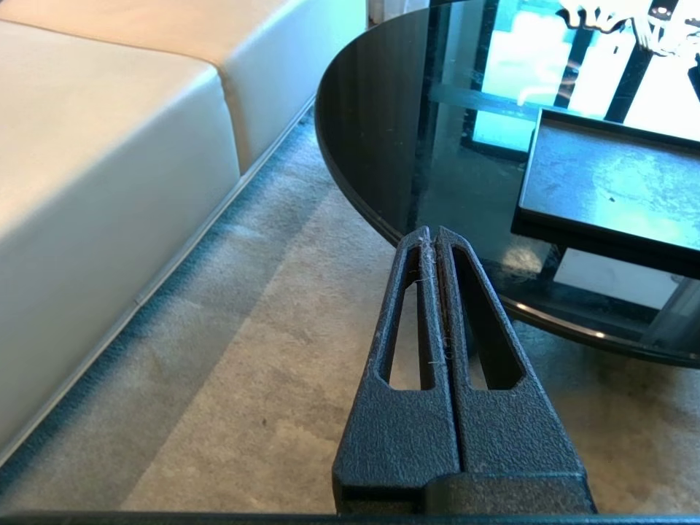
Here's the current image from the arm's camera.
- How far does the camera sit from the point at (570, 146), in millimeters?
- 644 millimeters
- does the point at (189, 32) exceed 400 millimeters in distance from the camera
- Yes
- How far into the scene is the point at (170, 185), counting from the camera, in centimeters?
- 86.7 centimeters
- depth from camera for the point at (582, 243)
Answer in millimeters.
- 522 millimeters
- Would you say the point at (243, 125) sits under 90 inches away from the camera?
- Yes
